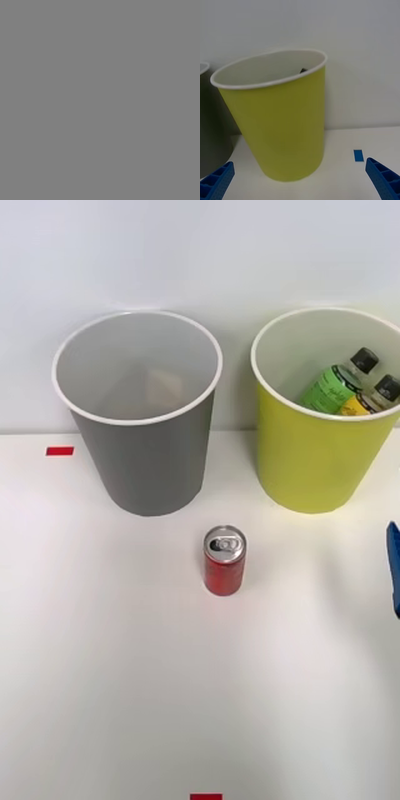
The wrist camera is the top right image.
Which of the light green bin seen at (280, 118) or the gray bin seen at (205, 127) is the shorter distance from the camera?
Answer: light green bin
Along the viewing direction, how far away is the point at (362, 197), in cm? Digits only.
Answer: 30.4
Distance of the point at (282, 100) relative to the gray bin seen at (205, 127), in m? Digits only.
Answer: 0.224
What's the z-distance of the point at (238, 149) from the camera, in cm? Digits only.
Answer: 47.2
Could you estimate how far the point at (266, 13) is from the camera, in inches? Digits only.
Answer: 14.7
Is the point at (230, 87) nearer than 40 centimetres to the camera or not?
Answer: Yes
